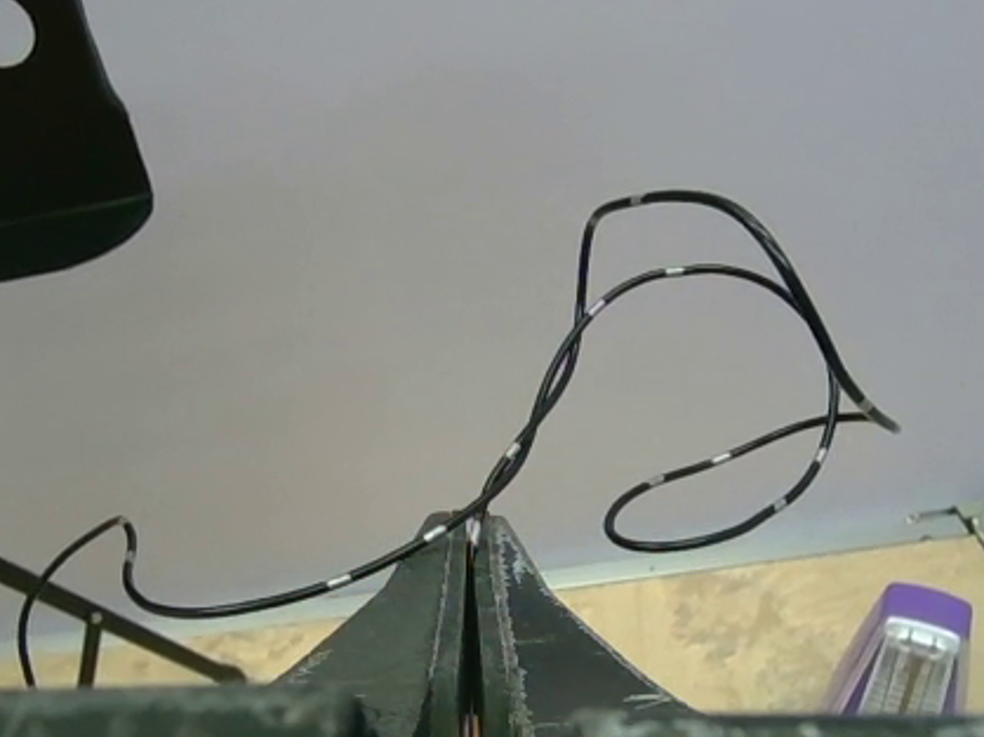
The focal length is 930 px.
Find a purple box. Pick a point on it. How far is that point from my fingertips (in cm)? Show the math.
Where the fingertips would meet: at (471, 535), depth ≈ 14.9 cm
Purple box: at (905, 658), depth ≈ 42.7 cm
Forward = object depth − fingertip depth = 42.7 − 14.9 = 27.8 cm
Right of the fingertips ≈ 19.9 cm
Down from the fingertips ≈ 9.1 cm
Total distance = √(forward² + right² + down²) = √(27.8² + 19.9² + 9.1²) = 35.4 cm
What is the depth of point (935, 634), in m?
0.424
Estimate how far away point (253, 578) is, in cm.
74.4
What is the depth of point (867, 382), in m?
0.669
